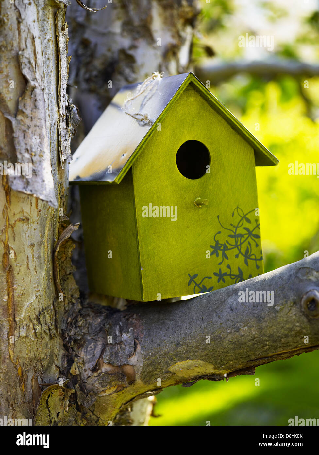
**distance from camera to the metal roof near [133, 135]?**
54.3 cm.

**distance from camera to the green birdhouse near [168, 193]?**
54.5 cm.

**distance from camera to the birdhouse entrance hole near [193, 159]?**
62.1 cm.

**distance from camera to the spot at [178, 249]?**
55.0 cm.

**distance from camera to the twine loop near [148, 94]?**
57.0 cm.

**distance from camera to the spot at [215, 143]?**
56.6 cm.

